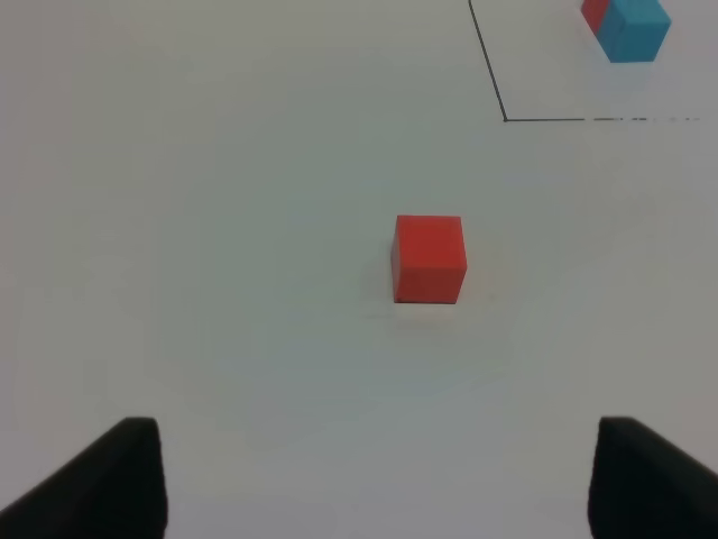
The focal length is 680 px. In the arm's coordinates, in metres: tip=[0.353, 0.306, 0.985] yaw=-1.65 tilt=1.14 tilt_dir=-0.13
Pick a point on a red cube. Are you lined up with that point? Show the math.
Red cube: at (429, 258)
Spot straight below the gripper: below the picture
Gap right in the picture ~ 0.049 m
Gap up in the picture ~ 0.195 m
Picture right, in the arm's axes = (cos(yaw), sin(yaw)) = (cos(-1.65), sin(-1.65)) = (-0.079, -0.997)
Picture up, in the arm's axes = (-sin(yaw), cos(yaw)) = (0.997, -0.079)
Move = gap right * picture right + gap up * picture up = 0.049 * (-0.079, -0.997) + 0.195 * (0.997, -0.079) = (0.191, -0.064) m
Target = tip + move = (0.353, 0.306) + (0.191, -0.064) = (0.544, 0.242) m
Length of the move = sqrt(0.191**2 + (-0.064)**2) = 0.201 m
Lined up (within 0.02 m)? 0.201 >= 0.02, so no
